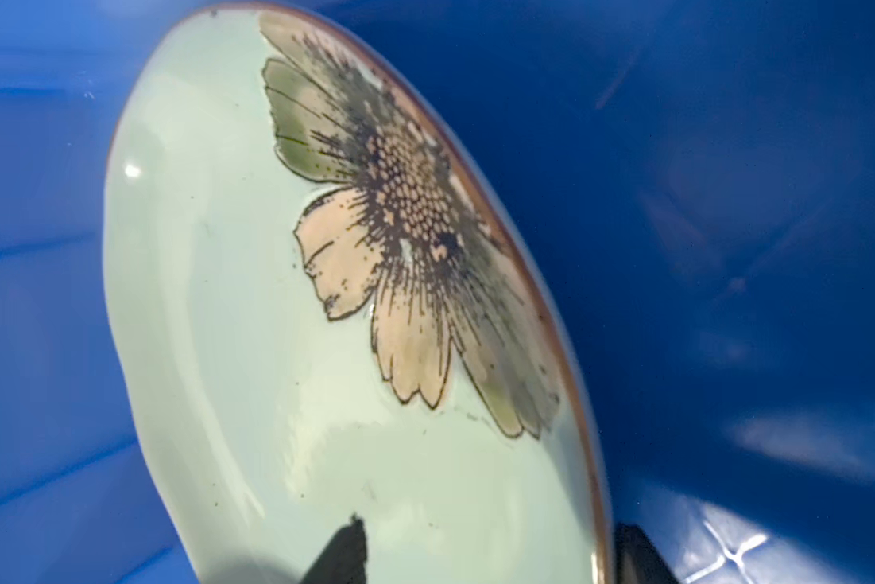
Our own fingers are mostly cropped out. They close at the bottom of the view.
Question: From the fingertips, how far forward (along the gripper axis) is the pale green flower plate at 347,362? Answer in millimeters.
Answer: roughly 51mm

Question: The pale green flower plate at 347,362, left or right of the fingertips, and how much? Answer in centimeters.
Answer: 3.5cm left

